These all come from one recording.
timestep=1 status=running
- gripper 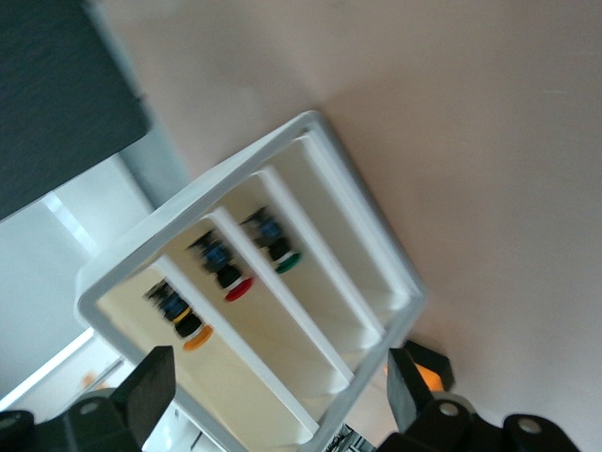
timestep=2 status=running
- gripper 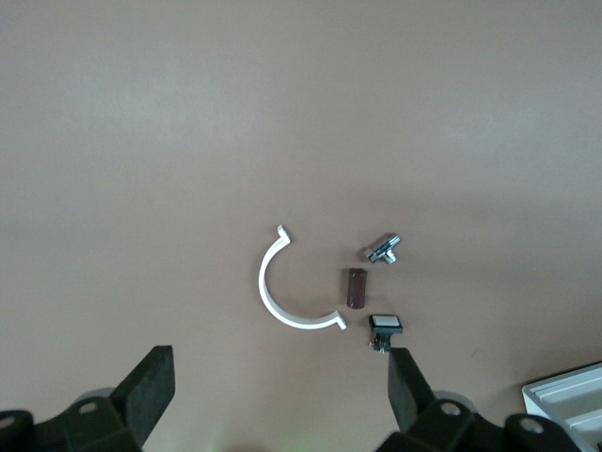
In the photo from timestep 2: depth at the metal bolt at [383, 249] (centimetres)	57.9
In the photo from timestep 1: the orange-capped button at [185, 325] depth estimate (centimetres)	38.2
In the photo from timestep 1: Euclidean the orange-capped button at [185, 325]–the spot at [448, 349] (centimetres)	37.7
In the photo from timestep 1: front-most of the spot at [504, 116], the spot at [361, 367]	spot at [504, 116]
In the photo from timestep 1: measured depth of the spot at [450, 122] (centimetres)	30.1
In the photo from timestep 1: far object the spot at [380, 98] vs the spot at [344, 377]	spot at [344, 377]
